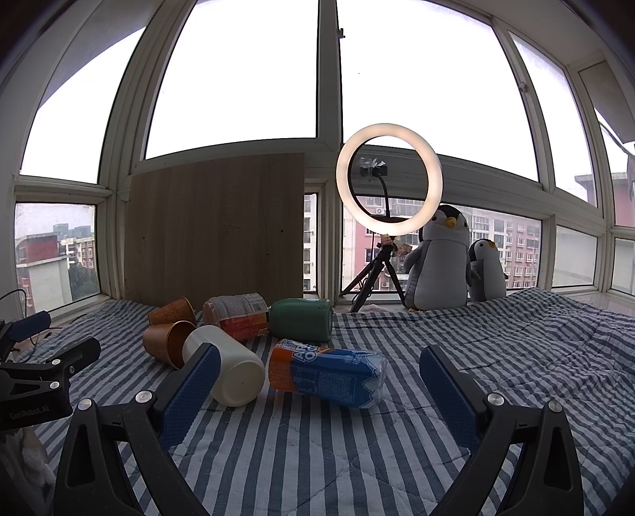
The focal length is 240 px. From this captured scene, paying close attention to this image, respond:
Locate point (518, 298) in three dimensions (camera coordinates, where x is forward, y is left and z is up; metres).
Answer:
(0.513, -0.559, -0.065)

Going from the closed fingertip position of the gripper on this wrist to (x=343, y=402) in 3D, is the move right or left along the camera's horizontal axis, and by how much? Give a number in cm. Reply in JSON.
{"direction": "right", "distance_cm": 2.5}

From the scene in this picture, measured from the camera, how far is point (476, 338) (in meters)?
0.40

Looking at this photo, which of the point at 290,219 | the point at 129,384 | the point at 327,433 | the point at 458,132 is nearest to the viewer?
the point at 327,433

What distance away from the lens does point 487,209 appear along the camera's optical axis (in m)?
0.65

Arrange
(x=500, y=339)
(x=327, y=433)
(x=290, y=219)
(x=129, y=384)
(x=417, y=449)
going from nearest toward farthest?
(x=417, y=449)
(x=327, y=433)
(x=129, y=384)
(x=500, y=339)
(x=290, y=219)

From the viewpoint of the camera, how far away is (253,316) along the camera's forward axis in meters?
0.40

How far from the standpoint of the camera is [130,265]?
0.58 metres

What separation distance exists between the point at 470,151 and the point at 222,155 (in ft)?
2.61

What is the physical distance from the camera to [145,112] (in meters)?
0.55

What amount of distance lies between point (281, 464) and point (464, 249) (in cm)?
63.2

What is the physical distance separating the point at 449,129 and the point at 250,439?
932mm

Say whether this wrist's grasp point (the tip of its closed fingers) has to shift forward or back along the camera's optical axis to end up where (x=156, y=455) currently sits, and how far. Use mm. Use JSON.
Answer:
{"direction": "back", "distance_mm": 90}

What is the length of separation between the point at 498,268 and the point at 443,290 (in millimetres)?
228

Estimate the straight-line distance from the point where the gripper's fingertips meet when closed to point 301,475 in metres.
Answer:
0.13

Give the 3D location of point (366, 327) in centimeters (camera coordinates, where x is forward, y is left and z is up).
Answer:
(48.6, -9.7, -10.7)

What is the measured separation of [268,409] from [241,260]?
1.323ft

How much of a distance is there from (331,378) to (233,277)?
41.9 centimetres

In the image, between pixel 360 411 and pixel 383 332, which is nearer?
pixel 360 411

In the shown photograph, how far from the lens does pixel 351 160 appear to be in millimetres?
533

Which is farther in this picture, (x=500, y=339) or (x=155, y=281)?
(x=155, y=281)

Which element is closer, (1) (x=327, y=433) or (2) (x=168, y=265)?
(1) (x=327, y=433)

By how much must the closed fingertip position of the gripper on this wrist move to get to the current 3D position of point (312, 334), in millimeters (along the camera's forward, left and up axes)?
(285, 12, -65)

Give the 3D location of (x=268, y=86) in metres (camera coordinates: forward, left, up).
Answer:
(0.579, 0.155, 0.583)

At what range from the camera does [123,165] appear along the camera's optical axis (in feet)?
1.88

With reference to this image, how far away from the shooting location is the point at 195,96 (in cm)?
57.5

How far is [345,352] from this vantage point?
258 millimetres
